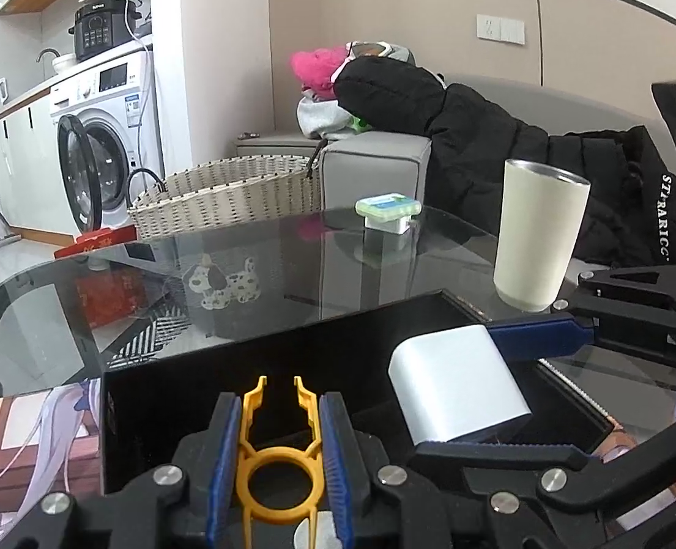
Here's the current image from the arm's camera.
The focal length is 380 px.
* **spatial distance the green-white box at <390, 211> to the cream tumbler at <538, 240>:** 20.9cm
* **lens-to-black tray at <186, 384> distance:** 14.9cm
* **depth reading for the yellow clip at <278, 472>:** 16.6cm
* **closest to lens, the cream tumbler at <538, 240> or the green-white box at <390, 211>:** the cream tumbler
